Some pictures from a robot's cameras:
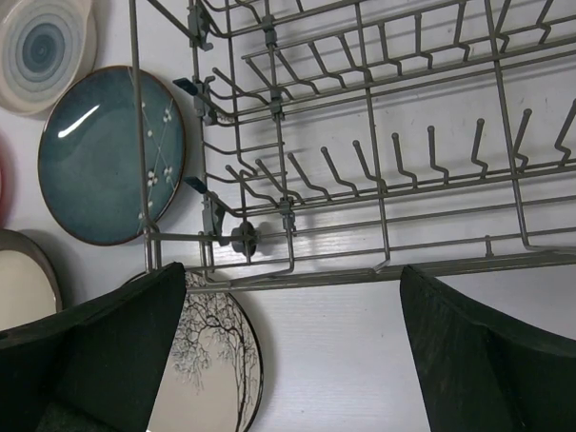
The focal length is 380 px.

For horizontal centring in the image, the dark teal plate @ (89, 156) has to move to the right.
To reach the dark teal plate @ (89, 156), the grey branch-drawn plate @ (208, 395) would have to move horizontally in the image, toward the left.
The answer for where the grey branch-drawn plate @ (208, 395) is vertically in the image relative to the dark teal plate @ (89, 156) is down.
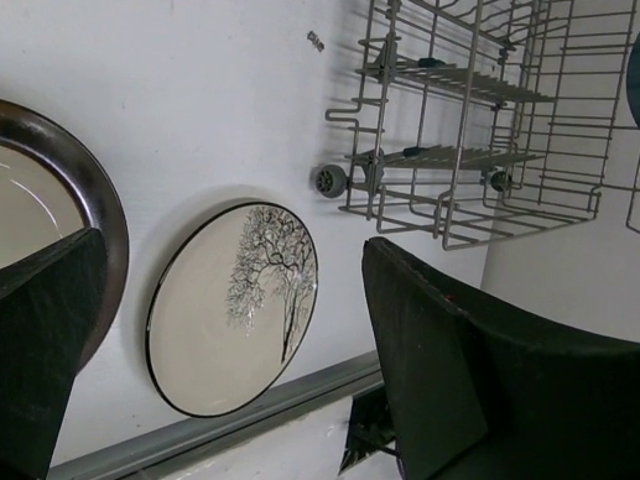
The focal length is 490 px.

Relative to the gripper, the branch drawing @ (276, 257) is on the right.
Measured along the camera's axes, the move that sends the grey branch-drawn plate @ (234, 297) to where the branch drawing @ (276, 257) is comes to 4.3 centimetres right, 3.6 centimetres up and 2.4 centimetres forward.
